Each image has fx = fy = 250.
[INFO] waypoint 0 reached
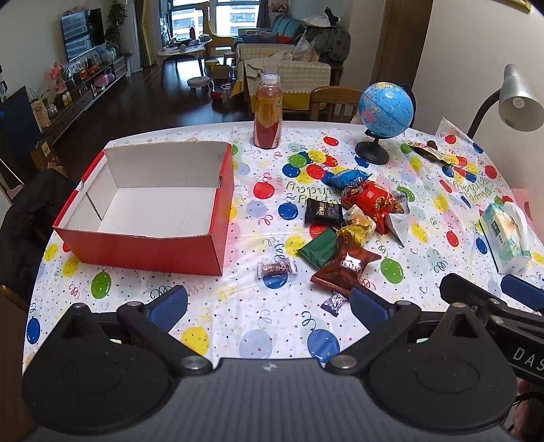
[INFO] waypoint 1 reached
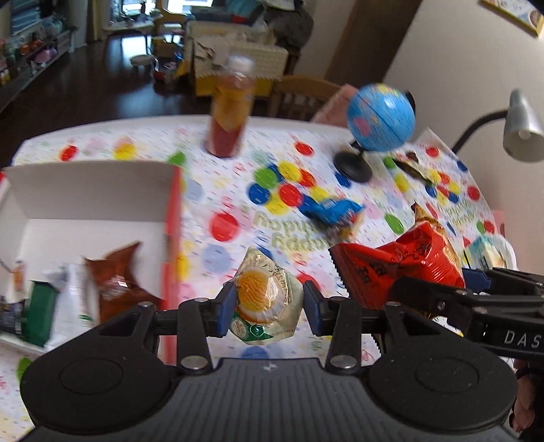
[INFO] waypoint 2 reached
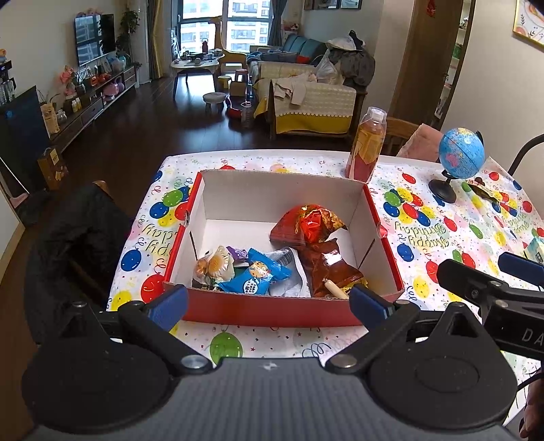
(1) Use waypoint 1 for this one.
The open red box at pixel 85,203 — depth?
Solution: The open red box at pixel 85,203 sits about 28.3 centimeters away.
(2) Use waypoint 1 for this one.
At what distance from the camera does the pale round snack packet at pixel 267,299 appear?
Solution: 13.2 centimeters or so.
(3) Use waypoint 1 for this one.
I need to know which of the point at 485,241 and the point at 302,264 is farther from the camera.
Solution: That would be the point at 485,241.
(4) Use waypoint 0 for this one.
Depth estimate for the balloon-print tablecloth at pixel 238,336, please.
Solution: The depth is 32.9 centimeters.
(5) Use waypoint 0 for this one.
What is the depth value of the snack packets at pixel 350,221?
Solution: Roughly 44.1 centimeters.
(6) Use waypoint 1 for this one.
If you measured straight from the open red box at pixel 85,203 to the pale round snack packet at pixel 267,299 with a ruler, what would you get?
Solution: The distance is about 30.2 centimeters.
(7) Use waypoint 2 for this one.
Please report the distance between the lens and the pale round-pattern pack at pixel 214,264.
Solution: Estimated at 36.2 centimeters.
